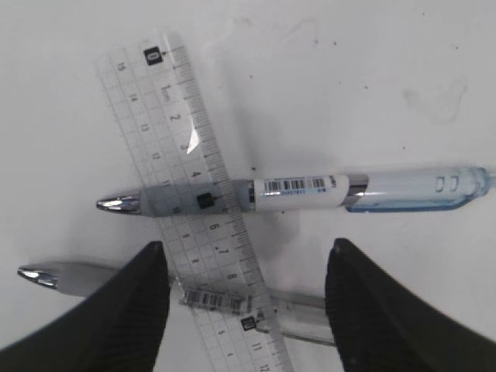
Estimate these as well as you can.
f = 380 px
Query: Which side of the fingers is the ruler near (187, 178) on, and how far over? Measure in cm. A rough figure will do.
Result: Close to 2 cm left.
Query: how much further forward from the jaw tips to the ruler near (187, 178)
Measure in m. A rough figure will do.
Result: Looks like 0.02 m.
